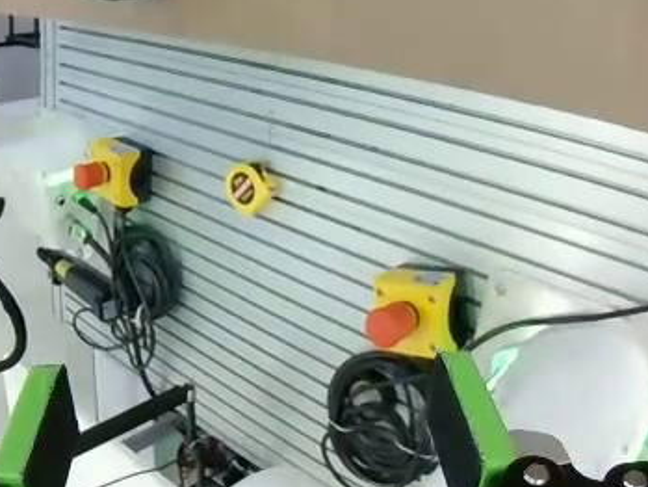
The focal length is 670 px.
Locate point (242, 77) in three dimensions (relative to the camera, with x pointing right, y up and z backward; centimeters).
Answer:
(-9.4, 19.4, -77.0)

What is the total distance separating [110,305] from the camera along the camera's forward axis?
1.032m

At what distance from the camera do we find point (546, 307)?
24.11 inches

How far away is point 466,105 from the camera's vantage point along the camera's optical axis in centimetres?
60.8

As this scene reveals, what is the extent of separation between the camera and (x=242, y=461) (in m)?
0.997

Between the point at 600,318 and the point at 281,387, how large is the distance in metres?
0.454

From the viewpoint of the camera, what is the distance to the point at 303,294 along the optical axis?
2.646 feet

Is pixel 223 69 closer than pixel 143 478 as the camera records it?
Yes

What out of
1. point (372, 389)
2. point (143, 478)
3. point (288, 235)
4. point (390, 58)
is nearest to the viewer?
point (390, 58)

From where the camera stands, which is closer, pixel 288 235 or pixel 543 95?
pixel 543 95

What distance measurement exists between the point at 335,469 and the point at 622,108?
60.7 centimetres

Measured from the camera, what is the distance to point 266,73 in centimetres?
74.5

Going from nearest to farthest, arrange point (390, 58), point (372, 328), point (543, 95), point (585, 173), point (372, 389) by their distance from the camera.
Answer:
point (543, 95)
point (390, 58)
point (585, 173)
point (372, 328)
point (372, 389)

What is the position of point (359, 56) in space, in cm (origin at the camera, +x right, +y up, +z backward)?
(2.9, 14.3, -50.6)

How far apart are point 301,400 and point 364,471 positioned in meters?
0.141

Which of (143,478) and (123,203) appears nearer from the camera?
(123,203)

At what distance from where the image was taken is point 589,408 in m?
0.504

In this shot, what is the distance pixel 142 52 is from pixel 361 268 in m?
0.427

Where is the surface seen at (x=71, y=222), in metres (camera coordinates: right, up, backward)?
(-0.382, 0.029, -0.976)

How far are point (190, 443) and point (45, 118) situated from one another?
571mm

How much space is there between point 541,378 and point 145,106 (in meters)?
0.633

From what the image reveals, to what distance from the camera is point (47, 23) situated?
3.294ft

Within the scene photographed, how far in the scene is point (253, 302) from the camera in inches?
34.16
